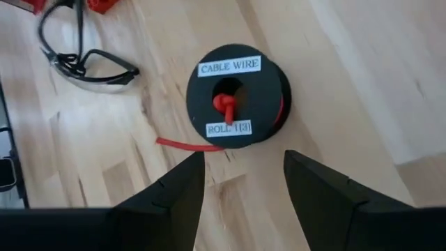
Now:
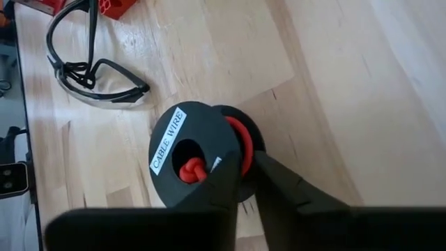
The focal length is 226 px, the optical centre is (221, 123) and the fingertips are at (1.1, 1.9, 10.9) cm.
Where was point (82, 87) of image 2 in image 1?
[75, 75]
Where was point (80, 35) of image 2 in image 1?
[65, 30]
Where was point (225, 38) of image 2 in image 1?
[202, 24]
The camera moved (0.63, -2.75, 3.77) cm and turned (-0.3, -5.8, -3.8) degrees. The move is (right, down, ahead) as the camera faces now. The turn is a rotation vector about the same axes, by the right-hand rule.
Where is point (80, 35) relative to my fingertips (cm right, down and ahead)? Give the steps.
In image 1: (65, 30)
Lens distortion: small
Without the rotation = (65, 30) rotated by (0.3, 5.8, 3.8) degrees = (102, 25)
Disparity in x = 102 − 80 = 22 px
Pixels from centre = 102 − 221 = -119 px
Depth = (focal length × move right − pixels from centre × move ahead) ÷ disparity = (226 × 0.63 − (-119) × 3.77) ÷ 22 = (142.38 − (-448.63)) ÷ 22 = 591.01 ÷ 22 = 26.9 cm
Right of the camera ≈ -17.0 cm
Down from the camera ≈ -10.6 cm
Offset = (right, down, depth) − fingertips = (-17.0, -10.6, 26.9) − (1.1, 1.9, 10.9) = (-18.1, -12.5, 16.0) cm
Would closing now pinch that exact spot? no
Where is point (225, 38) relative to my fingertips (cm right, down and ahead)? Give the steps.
In image 1: (202, 24)
Lens distortion: small
Without the rotation = (202, 24) rotated by (0.3, 5.8, 3.8) degrees = (232, 22)
Disparity in y = 22 − 38 = -16 px
Pixels from centre = 22 − 123 = -101 px
Depth = (focal length × move down − pixels from centre × move ahead) ÷ disparity = (226 × (-2.75) − (-101) × 3.77) ÷ (-16) = (-621.5 − (-380.77)) ÷ (-16) = -240.73 ÷ (-16) = 15.0 cm
Right of the camera = (x − centre x) × depth ÷ focal length = (225 − 221) × 15.0 ÷ 226 = 0.3 cm
Down from the camera = (y − centre y) × depth ÷ focal length = (38 − 123) × 15.0 ÷ 226 = -5.6 cm
Offset = (right, down, depth) − fingertips = (0.3, -5.6, 15.0) − (1.1, 1.9, 10.9) = (-0.8, -7.5, 4.1) cm
Would closing now pinch that exact spot? no
